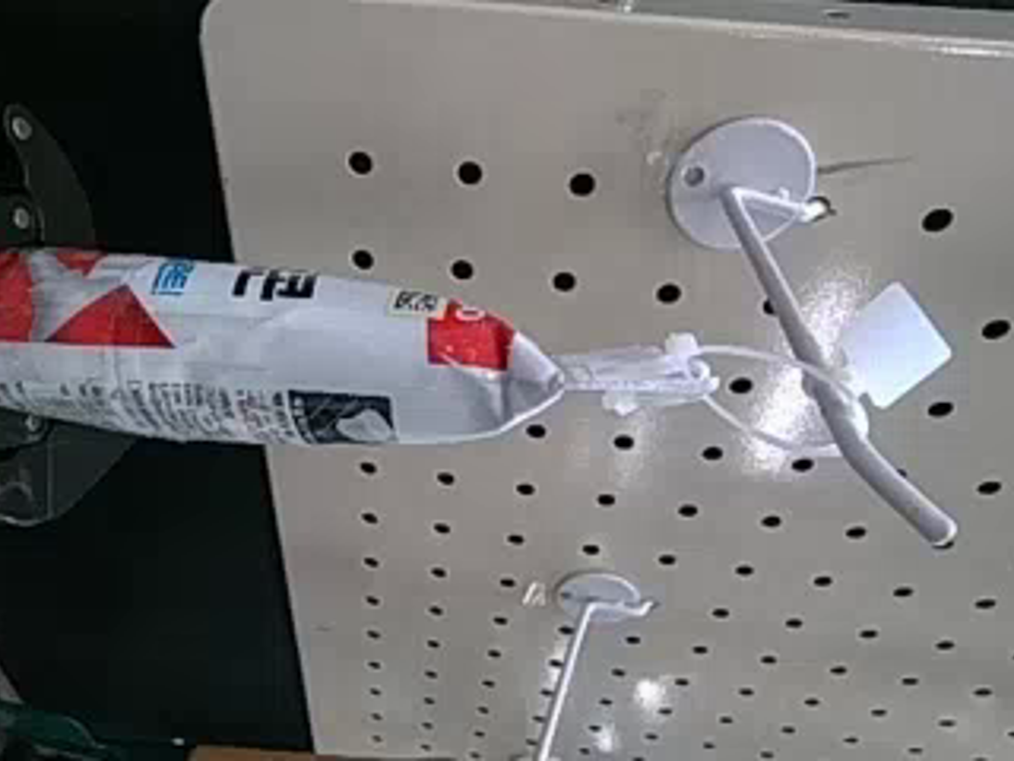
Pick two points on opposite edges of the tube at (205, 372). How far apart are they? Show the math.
Actual span ≈ 2.6 cm
Endpoints: (199, 439), (215, 265)
Span in pixels = √((215 - 199)² + (439 - 265)²) = 175 px
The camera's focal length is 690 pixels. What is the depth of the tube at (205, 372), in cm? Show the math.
Distance = focal length × actual span / span in pixels = 690 × 2.6 / 175 = 10.3 cm
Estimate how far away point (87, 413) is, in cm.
10.6
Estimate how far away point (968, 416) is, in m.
0.20
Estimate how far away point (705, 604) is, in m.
0.28
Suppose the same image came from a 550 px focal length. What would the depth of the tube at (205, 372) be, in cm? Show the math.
Distance = focal length × actual span / span in pixels = 550 × 2.6 / 175 = 8.2 cm
